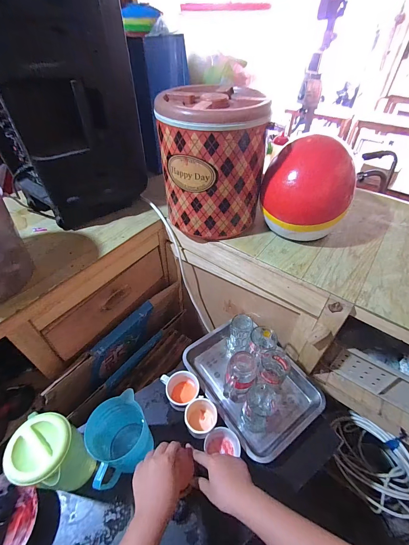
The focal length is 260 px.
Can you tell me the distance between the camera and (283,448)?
61.3 centimetres

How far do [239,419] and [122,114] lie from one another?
2.788 ft

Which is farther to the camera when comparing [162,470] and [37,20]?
[37,20]

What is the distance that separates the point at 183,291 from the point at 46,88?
697 mm

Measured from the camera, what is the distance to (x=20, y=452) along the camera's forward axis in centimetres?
46.8

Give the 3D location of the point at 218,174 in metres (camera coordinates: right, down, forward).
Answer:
(0.032, -0.225, 0.597)

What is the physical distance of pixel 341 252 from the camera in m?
0.698

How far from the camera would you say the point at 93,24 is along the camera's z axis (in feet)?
1.805

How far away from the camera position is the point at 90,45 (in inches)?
22.10

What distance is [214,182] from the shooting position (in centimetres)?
61.0

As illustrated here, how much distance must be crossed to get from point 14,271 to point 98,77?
1.583ft

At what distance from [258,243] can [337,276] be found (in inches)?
8.43

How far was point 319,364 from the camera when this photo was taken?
81.2 cm

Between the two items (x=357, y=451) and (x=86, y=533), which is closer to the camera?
(x=86, y=533)

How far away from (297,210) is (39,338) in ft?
2.300

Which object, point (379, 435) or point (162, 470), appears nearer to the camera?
point (162, 470)

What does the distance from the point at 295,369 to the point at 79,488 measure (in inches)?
23.67

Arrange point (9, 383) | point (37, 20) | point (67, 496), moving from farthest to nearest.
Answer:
point (9, 383) > point (67, 496) > point (37, 20)

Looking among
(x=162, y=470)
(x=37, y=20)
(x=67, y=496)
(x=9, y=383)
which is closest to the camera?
(x=162, y=470)

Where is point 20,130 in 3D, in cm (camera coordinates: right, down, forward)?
(-41.3, -31.9, 58.2)

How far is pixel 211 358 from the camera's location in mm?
794

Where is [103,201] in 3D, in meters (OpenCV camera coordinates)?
(-0.298, -0.210, 0.767)

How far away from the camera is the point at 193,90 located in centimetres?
66.0
